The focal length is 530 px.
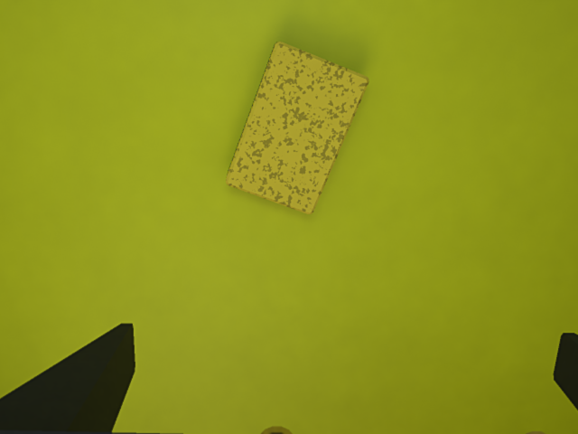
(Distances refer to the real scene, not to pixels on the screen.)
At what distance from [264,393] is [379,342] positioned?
0.385 feet

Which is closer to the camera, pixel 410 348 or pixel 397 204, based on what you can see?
pixel 397 204

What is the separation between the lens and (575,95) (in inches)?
16.67

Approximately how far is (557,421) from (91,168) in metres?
0.489

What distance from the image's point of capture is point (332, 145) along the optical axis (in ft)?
1.297

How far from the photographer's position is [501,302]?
477mm

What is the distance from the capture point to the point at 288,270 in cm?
45.7

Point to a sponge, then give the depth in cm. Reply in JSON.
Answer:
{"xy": [295, 127], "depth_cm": 39.0}

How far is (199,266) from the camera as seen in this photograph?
45.1cm

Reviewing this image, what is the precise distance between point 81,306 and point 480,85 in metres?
0.376

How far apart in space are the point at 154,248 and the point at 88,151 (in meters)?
0.095

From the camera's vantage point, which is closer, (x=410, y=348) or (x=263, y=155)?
(x=263, y=155)

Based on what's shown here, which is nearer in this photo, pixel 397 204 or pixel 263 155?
pixel 263 155

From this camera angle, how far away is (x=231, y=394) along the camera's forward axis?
0.492m

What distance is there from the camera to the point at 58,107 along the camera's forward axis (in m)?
0.403

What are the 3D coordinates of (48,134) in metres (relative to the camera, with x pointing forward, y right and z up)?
(0.409, -0.188, 0.065)

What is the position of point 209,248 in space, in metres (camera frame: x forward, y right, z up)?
(0.446, -0.067, -0.026)

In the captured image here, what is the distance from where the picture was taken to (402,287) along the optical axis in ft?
1.533
